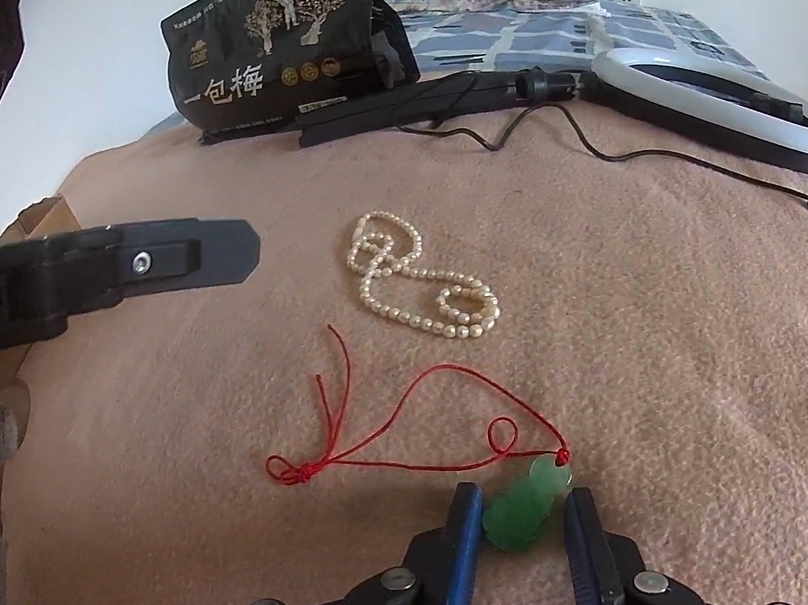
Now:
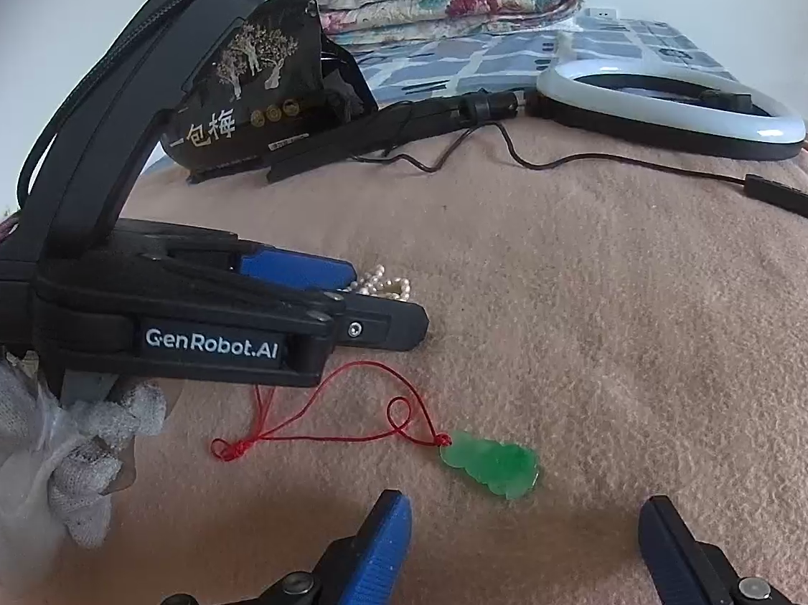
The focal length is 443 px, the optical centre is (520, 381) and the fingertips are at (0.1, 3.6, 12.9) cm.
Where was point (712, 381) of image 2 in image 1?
out of view
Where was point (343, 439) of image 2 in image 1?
[448, 469]
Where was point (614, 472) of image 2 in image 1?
[744, 498]
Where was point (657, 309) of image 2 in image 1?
[760, 329]
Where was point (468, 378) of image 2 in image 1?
[587, 396]
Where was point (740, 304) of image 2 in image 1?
out of view
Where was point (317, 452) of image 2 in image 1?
[417, 483]
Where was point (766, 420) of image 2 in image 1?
out of view
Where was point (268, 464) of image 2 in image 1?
[350, 492]
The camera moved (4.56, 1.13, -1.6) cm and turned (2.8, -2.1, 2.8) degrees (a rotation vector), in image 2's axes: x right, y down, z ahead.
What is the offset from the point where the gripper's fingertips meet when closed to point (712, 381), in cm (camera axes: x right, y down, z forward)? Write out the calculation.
In image 1: out of view, so can't triangulate
Estimated depth ≈ 14.9 cm
Right of the camera ≈ 6.9 cm
Down from the camera ≈ 0.0 cm
From the fingertips = (right, down, depth) - fingertips = (6.9, 0.0, 14.9) - (0.1, 3.6, 12.9) = (6.8, -3.6, 2.0) cm
If I closed now, would that point be between the fingertips? no
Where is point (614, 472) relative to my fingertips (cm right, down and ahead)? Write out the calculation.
In image 1: (744, 498)
Lens distortion: too large to triangulate
Estimated depth ≈ 13.1 cm
Right of the camera ≈ 2.9 cm
Down from the camera ≈ 2.8 cm
From the fingertips = (right, down, depth) - fingertips = (2.9, 2.8, 13.1) - (0.1, 3.6, 12.9) = (2.8, -0.8, 0.2) cm
If I closed now, would that point be between the fingertips? maybe
